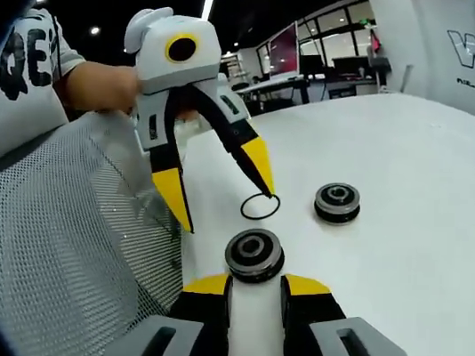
Q1. Please report the distance between the lens and the small metal wheel at pixel <253, 253>. Measure in cm.
A1. 12.5 cm

Q2. Width of the small metal wheel at pixel <253, 253> please. Measure in cm.
A2. 4.0 cm

